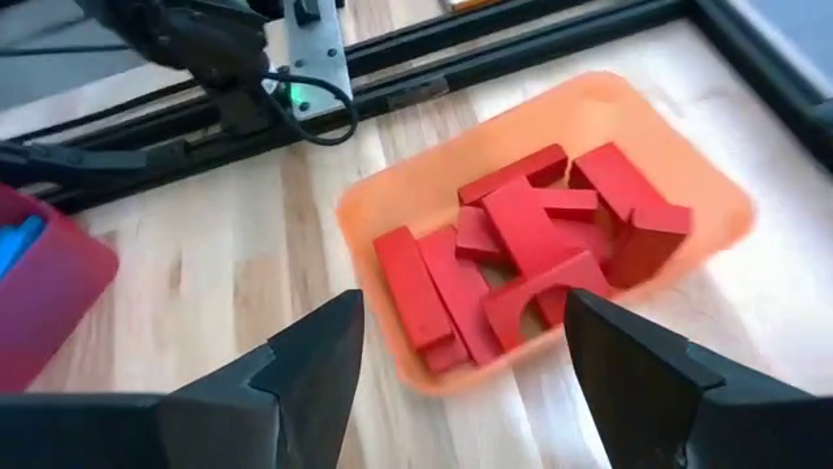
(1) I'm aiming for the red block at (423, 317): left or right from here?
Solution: Left, judging by the image.
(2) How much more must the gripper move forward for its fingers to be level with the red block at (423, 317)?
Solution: Estimated 11.0 centimeters.
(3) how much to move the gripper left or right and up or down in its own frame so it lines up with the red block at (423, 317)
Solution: It's 1.0 centimeters left and 7.0 centimeters down.
